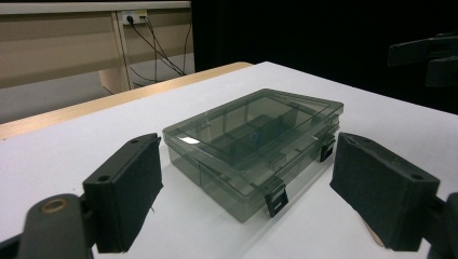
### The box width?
around 201 millimeters

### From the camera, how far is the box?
around 292 millimeters

